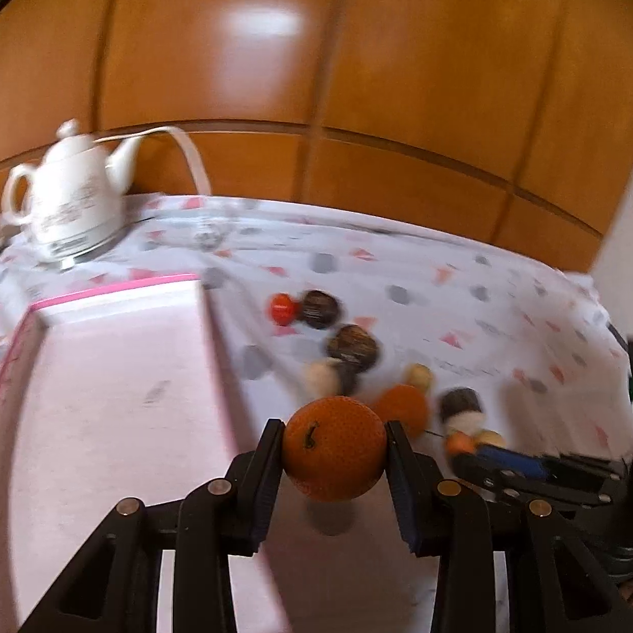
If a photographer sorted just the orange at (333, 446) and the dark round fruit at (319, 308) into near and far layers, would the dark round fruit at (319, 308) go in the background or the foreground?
The background.
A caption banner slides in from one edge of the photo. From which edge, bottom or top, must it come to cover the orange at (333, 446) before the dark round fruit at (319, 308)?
Bottom.
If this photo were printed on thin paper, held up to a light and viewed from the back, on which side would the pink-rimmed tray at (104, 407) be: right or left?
Right.
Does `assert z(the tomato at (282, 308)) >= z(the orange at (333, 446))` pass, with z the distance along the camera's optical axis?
Yes.
